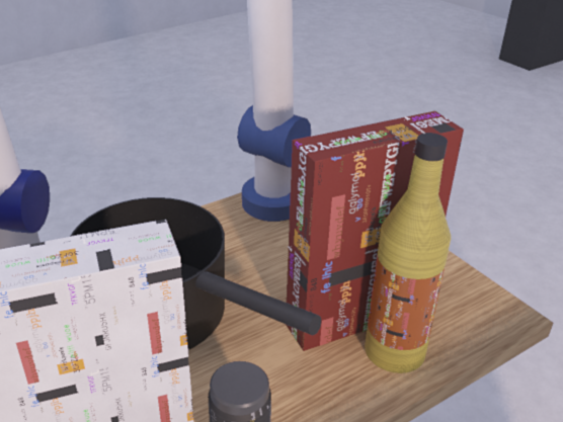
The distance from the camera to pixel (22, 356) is 19.5 in.
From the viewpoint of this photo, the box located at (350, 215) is 27.9 in away.
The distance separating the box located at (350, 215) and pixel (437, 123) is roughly 5.7 in.
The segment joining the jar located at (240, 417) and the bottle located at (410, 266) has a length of 9.4 in.
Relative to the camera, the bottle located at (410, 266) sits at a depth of 26.9 in.
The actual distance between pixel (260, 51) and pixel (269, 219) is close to 11.0 in.
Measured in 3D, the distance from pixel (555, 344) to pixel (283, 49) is 52.1 in.
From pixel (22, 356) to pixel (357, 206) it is 15.0 in.
